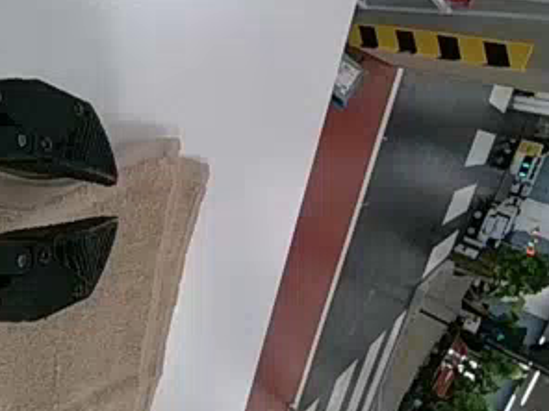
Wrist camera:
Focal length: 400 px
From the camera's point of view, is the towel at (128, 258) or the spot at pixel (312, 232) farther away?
the spot at pixel (312, 232)
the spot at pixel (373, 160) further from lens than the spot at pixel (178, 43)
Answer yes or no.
yes
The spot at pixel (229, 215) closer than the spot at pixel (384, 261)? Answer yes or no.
yes
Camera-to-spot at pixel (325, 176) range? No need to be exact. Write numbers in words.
two hundred forty-seven centimetres
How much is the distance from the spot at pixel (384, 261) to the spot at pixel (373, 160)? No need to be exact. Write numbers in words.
one hundred sixty-four centimetres
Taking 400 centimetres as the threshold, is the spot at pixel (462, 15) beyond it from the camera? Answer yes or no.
no
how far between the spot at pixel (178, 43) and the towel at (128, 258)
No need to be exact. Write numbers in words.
sixteen centimetres
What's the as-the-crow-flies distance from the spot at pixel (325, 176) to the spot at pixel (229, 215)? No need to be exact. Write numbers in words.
two hundred thirteen centimetres
